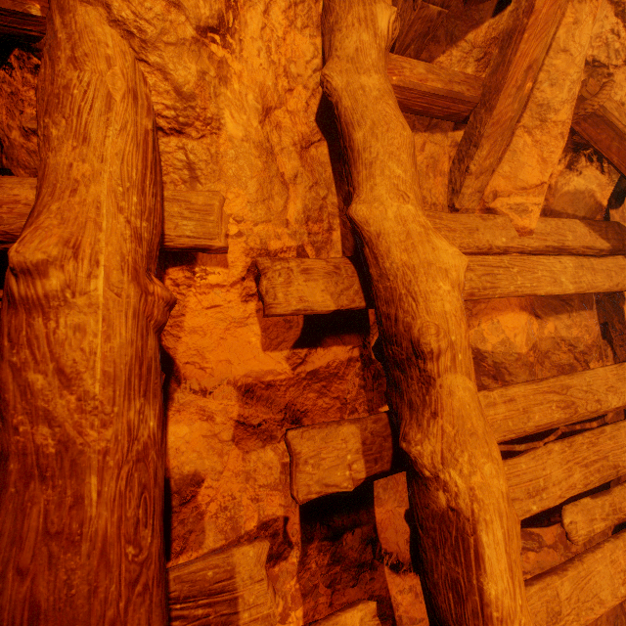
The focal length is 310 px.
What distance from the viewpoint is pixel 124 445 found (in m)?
0.75

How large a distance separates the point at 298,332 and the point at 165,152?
0.95m

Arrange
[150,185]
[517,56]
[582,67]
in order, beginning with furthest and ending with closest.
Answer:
[582,67] > [517,56] > [150,185]

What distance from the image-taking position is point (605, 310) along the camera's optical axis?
2.69m

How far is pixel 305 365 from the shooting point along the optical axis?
5.16 feet

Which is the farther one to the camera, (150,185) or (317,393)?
(317,393)

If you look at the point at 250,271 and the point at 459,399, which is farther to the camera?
the point at 250,271

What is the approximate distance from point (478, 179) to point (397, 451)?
1.56m

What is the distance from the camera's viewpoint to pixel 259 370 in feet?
4.82

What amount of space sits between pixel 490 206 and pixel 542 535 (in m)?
2.13

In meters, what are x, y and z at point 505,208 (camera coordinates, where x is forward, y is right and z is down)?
(1.90, 1.17, -0.63)

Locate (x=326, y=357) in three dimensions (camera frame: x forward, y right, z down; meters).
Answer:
(1.62, 0.07, 0.23)

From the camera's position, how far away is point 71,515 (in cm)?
67

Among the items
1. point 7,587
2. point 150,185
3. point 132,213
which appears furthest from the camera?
point 150,185

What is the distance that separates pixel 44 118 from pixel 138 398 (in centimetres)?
87

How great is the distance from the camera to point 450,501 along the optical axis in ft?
3.18

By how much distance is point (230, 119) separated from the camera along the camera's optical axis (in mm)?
1302

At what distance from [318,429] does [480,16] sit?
217 centimetres

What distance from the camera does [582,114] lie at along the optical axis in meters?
1.80

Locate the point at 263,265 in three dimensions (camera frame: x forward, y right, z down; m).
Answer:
(1.32, -0.21, -0.20)

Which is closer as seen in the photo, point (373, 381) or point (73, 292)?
point (73, 292)

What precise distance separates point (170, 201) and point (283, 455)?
3.96 feet

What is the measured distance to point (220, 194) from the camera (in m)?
1.28
